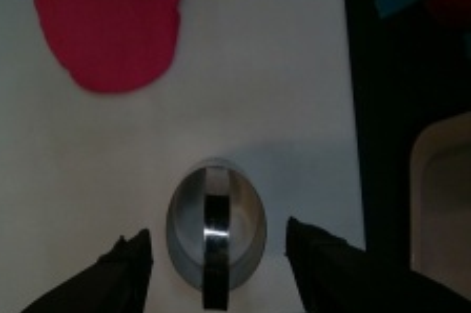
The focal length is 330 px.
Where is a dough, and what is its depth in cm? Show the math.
Location: (114, 11)
Edges: (38, 14), (179, 14)
Apparent span = 179 - 38 = 141 px
True span ≈ 8.6 cm
Distance from the camera = focal length * true span / apparent span = 330 * 8.6 / 141 = 20.1 cm
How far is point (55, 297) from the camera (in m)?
0.091
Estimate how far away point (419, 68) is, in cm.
19.5
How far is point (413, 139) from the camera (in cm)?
20.1
